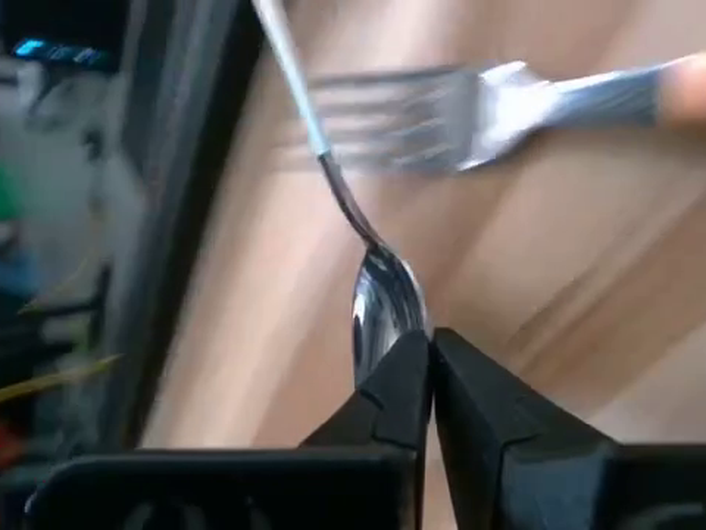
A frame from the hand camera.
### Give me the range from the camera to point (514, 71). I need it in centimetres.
Its depth is about 10.5 centimetres.

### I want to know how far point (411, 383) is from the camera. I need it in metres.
I'd say 0.075 metres.

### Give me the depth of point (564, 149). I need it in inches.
Its depth is about 3.9 inches.

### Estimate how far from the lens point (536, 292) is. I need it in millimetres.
109 millimetres.

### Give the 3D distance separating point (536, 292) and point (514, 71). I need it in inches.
Close to 2.0 inches.

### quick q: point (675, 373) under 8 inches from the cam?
Yes.

